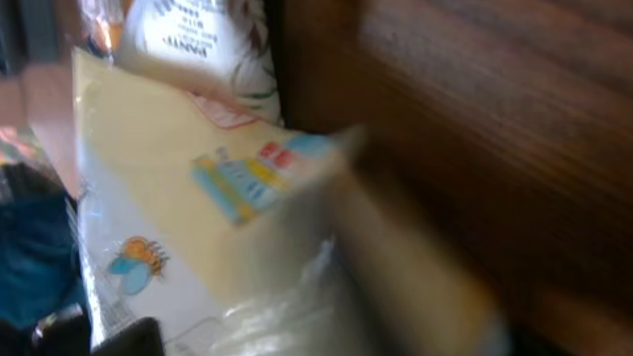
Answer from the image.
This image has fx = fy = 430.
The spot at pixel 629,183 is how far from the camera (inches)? 3.4
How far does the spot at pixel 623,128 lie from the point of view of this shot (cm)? 8.6
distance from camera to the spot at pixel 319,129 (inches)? 6.4
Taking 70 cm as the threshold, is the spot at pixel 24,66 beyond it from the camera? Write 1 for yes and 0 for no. 0
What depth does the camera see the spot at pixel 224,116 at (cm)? 17.4
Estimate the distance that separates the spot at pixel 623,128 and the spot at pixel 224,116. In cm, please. 13.4
